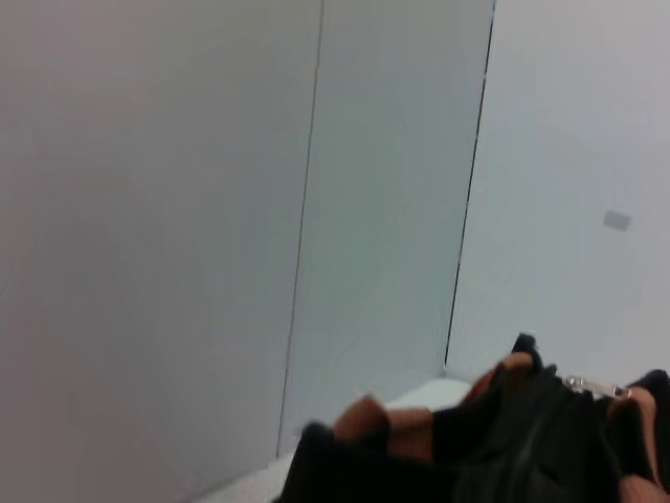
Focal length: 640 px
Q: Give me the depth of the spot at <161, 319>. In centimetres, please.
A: 46.1 cm
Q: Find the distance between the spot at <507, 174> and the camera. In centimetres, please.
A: 88.1 cm
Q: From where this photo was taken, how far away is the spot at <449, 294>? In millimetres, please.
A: 920 mm
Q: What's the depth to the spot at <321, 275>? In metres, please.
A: 0.628 m
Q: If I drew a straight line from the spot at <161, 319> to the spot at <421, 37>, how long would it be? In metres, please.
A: 0.442 m
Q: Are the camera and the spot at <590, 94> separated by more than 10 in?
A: yep
